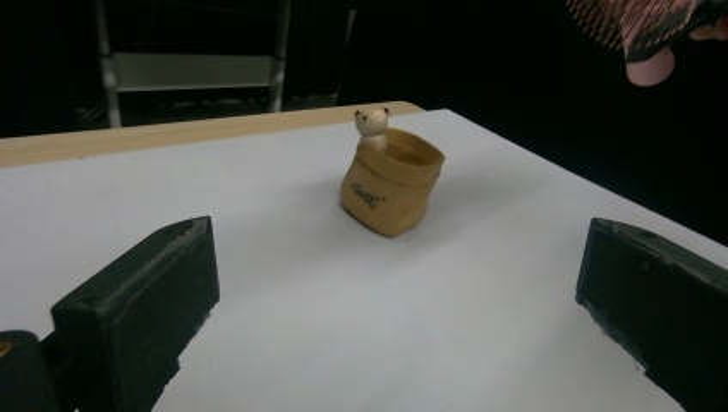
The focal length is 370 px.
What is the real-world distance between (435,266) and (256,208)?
0.17 meters

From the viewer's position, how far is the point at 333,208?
0.36 m

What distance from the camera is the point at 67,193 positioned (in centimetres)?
29.3

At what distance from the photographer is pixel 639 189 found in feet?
3.90

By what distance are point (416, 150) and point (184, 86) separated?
1588mm

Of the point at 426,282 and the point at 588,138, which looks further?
the point at 588,138

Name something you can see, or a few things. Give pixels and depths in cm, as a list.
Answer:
- tan pouch-shaped holder (390, 189): 31.6 cm
- white worktop (284, 258): 29.0 cm

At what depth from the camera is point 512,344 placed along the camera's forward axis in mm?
273

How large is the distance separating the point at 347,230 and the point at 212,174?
0.480 feet

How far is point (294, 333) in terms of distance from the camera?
9.27 inches

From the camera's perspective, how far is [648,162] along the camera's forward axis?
1157mm

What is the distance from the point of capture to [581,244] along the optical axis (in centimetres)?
42.3

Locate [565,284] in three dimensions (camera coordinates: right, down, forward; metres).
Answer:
(0.194, 0.075, 0.352)

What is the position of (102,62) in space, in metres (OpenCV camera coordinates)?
(-0.928, -0.508, 1.314)

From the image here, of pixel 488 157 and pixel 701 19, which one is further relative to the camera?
pixel 488 157

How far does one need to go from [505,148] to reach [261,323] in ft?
1.76

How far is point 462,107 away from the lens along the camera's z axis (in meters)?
1.50

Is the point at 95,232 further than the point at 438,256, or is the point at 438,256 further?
the point at 438,256
